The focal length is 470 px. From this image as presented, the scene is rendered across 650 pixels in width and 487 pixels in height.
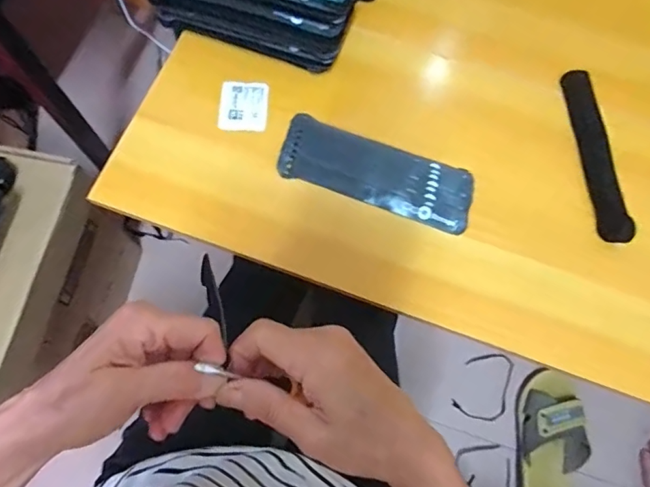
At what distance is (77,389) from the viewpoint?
23.0 centimetres

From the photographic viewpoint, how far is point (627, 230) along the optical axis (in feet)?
1.528

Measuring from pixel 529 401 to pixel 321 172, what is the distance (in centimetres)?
67.9

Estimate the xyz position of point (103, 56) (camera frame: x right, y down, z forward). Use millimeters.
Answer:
(-540, -456, 1152)

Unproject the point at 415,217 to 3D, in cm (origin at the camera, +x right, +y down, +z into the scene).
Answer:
(9.1, -2.7, 47.4)

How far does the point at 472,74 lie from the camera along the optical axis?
545 mm

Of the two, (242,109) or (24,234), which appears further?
(24,234)

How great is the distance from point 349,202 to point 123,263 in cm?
59.1

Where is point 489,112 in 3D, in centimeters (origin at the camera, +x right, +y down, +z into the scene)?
(18.7, -14.9, 53.2)

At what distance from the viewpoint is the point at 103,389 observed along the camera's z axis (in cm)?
22.7

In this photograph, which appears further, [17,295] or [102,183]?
[17,295]

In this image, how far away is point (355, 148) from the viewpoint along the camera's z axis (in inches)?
19.50

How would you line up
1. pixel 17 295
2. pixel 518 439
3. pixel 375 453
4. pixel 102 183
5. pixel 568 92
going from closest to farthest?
1. pixel 375 453
2. pixel 102 183
3. pixel 568 92
4. pixel 17 295
5. pixel 518 439

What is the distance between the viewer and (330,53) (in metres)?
0.493

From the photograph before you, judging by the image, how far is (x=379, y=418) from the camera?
23.7cm

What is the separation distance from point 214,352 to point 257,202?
245 mm

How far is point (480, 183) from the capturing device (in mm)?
518

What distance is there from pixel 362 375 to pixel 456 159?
0.352m

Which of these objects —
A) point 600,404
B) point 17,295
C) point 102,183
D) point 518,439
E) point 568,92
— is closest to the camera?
point 102,183

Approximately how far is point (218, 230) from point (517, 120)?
348 mm

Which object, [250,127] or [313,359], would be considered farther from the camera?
[250,127]

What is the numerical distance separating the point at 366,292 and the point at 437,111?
0.230m

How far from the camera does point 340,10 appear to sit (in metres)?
0.456
